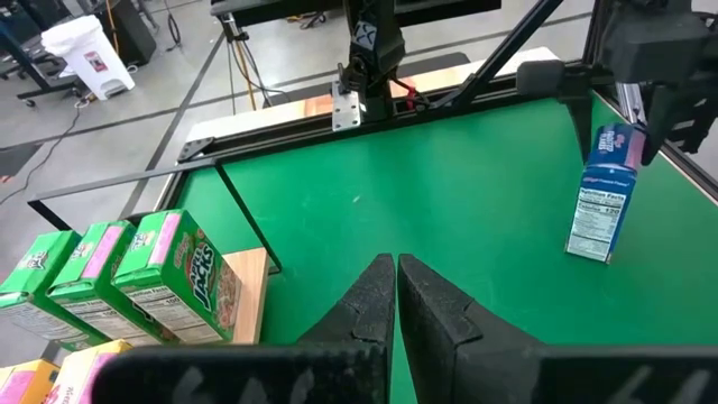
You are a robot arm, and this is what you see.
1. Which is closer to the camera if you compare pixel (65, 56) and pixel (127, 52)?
pixel (65, 56)
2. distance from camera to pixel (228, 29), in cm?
102 cm
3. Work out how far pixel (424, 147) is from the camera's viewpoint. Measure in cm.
58 cm
